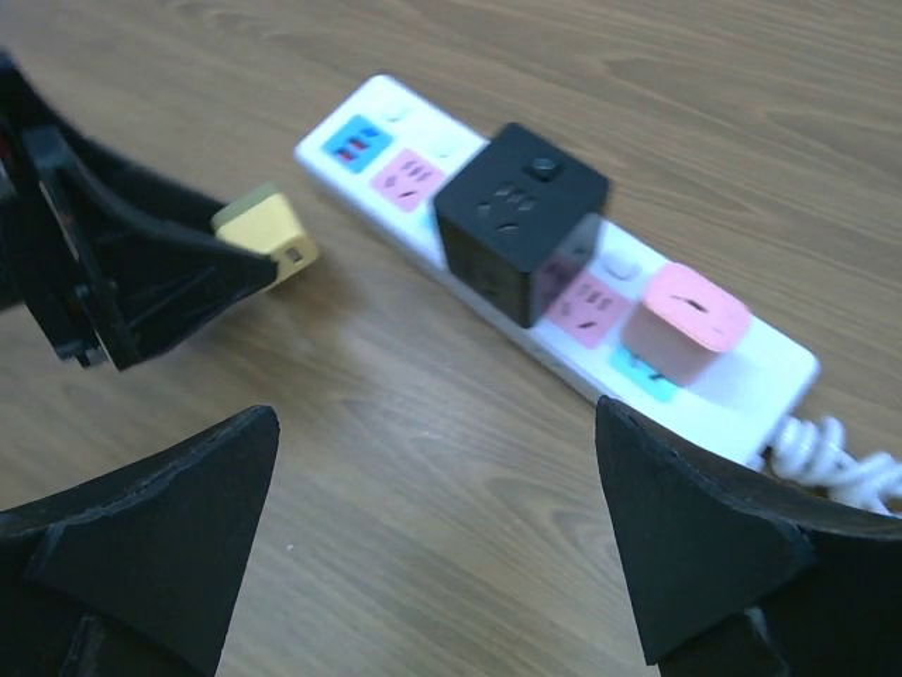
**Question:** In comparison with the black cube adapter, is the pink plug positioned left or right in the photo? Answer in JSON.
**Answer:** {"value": "right"}

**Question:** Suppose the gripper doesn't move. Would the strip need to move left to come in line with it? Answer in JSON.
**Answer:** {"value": true}

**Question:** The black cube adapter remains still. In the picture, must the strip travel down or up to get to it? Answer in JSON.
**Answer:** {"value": "up"}

